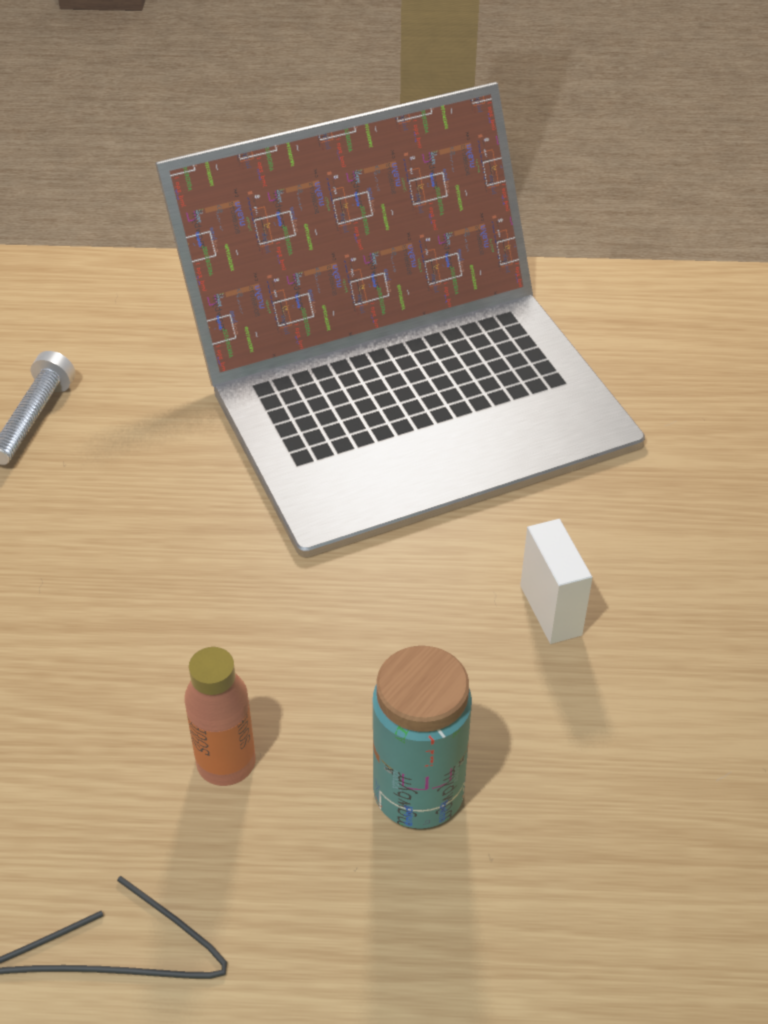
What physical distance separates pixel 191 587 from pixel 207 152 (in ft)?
1.259

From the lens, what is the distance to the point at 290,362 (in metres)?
1.274

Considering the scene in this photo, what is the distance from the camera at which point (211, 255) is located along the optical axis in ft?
4.012

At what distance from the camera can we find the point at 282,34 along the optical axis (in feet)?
11.654

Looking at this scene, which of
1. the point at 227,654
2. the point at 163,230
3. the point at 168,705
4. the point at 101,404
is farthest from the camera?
the point at 163,230

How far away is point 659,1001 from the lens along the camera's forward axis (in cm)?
88.1

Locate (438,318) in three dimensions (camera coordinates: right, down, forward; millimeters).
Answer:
(52, -184, 1314)

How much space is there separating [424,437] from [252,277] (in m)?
0.214

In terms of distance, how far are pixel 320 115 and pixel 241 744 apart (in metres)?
2.586

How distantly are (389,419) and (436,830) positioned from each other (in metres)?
0.401

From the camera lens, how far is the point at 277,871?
94.1 cm

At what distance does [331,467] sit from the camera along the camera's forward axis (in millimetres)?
1184

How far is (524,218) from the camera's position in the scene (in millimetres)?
3017

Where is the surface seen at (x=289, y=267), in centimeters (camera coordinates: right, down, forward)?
(-8.6, -22.1, 125.0)

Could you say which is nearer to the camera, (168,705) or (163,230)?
(168,705)

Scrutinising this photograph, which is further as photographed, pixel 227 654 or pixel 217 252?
pixel 217 252

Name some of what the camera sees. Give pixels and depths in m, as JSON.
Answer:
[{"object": "laptop", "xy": [381, 319], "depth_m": 1.294}, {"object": "box", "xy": [555, 581], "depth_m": 1.024}]

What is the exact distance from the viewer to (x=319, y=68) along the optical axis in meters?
3.439
